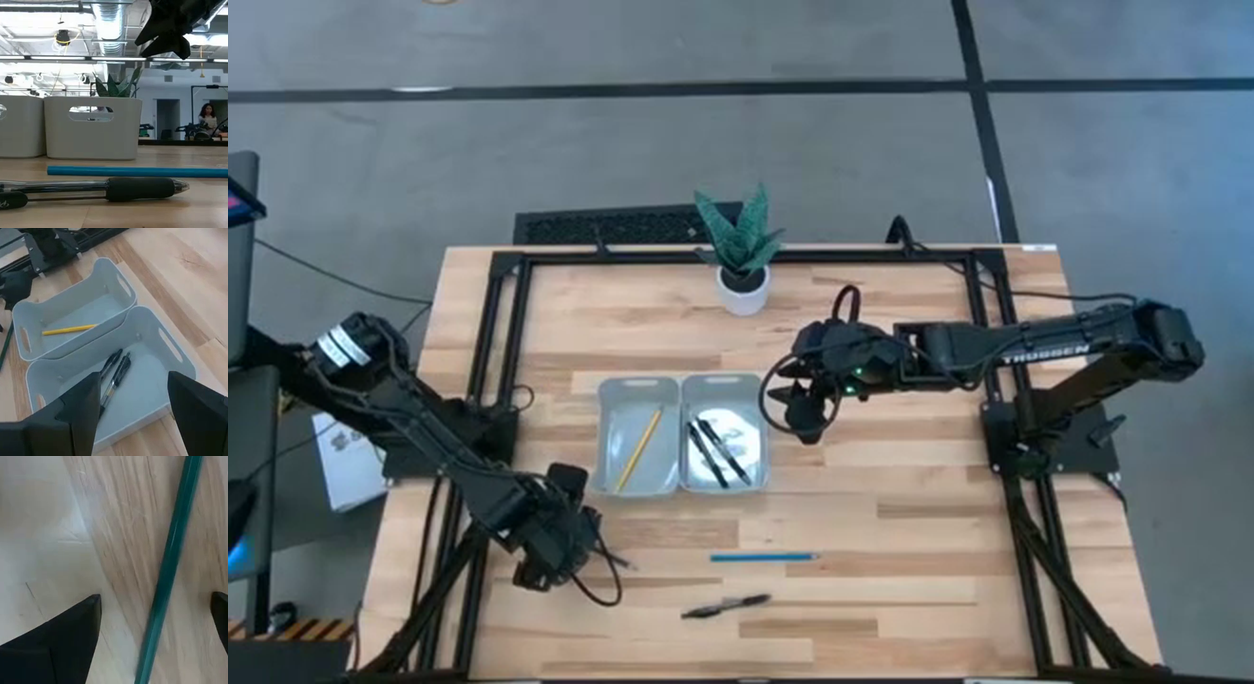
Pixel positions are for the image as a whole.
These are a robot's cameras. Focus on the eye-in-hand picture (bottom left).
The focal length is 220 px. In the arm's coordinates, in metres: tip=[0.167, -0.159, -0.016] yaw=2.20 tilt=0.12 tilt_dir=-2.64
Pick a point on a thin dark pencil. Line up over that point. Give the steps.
Thin dark pencil: at (177, 549)
Spot straight below the gripper: (155, 603)
Offset right in the picture ≈ 0.009 m
Offset up in the picture ≈ 0.028 m
Picture right, in the arm's axes = (cos(yaw), sin(yaw)) = (cos(2.20), sin(2.20)) = (-0.589, 0.808)
Picture up, in the arm's axes = (-sin(yaw), cos(yaw)) = (-0.808, -0.589)
Move = offset right × picture right + offset up × picture up = 0.009 × (-0.589, 0.808) + 0.028 × (-0.808, -0.589) = (-0.028, -0.009) m
Target = tip + move = (0.167, -0.159) + (-0.028, -0.009) = (0.139, -0.168) m
Distance to move = √((-0.028)² + (-0.009)²) = 0.029 m
Lined up already (within 0.02 m)? 0.029 ≥ 0.02, so no
